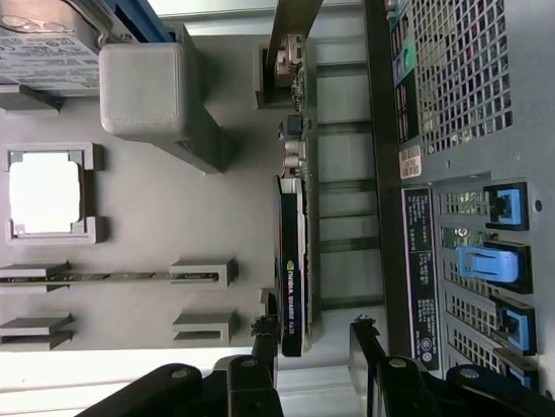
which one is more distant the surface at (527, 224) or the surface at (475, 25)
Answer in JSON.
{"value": "surface at (475, 25)"}
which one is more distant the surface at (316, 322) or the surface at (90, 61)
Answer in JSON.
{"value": "surface at (316, 322)"}
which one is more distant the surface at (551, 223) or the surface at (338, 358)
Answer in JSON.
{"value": "surface at (338, 358)"}
